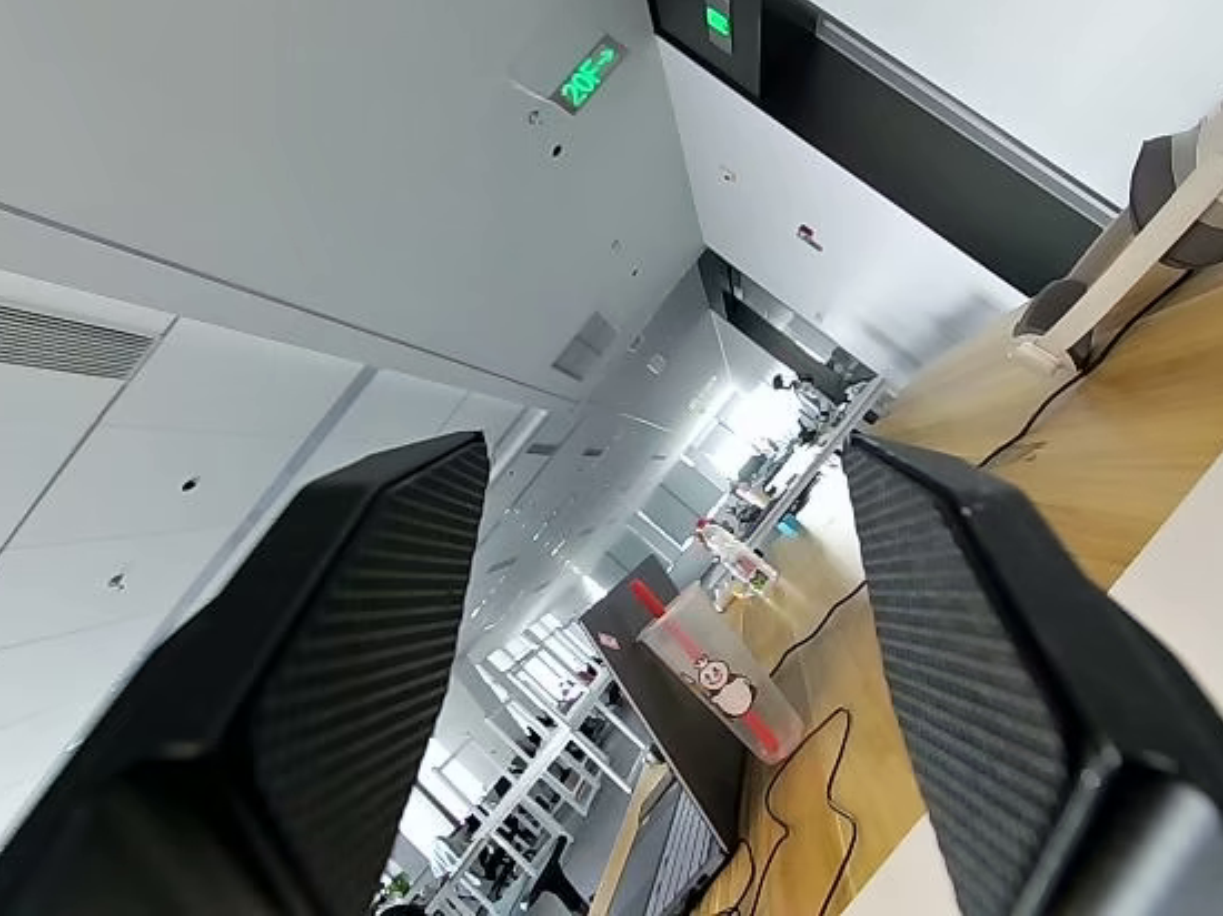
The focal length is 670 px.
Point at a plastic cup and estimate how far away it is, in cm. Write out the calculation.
Pixel: (688, 636)
Endpoints: (666, 610), (796, 741)
Apparent span = sqrt((796 - 666)^2 + (741 - 610)^2) = 185 px
Physical span ≈ 17.3 cm
Depth = focal length * physical span / apparent span = 670 * 17.3 / 185 = 62.7 cm
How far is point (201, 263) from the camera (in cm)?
169.7
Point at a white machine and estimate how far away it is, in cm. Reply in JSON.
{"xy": [1210, 183], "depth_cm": 53.4}
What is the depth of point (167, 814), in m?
0.048
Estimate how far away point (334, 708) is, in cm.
6.3
